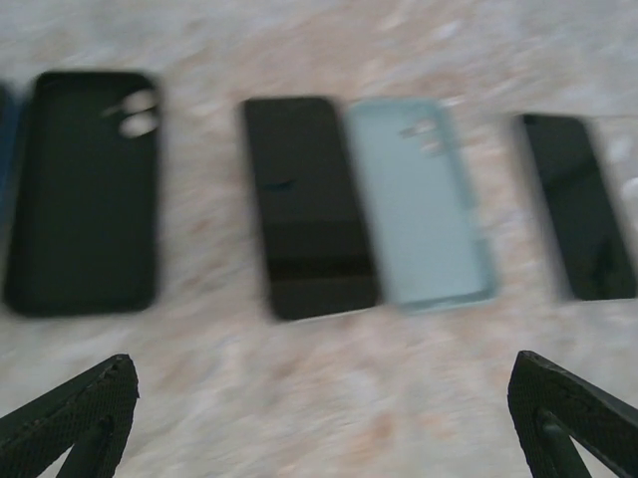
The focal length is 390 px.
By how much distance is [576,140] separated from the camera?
0.299 meters

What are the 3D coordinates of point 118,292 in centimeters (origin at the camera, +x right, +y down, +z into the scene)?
(-10.4, 2.7, 20.1)

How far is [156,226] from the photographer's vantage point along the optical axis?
0.720 feet

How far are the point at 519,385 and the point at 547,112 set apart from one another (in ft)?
0.987

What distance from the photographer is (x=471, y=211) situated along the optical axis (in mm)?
266

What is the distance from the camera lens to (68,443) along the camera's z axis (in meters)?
0.071

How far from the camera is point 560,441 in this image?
8.1 centimetres

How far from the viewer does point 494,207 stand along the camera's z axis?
0.894 ft

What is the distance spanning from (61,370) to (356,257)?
0.534 feet

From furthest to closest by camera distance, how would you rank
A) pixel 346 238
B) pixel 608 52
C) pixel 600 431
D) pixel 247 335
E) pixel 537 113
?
1. pixel 608 52
2. pixel 537 113
3. pixel 346 238
4. pixel 247 335
5. pixel 600 431

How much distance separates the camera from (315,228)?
0.231m

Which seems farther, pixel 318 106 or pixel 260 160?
pixel 318 106

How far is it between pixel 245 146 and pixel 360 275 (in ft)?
0.345

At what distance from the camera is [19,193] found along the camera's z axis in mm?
207

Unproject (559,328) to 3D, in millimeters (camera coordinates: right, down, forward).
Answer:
(156, 56, 249)

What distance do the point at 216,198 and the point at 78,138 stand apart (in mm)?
86

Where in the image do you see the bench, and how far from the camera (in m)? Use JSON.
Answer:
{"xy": [299, 397], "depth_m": 0.205}

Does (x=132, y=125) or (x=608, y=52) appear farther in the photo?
(x=608, y=52)
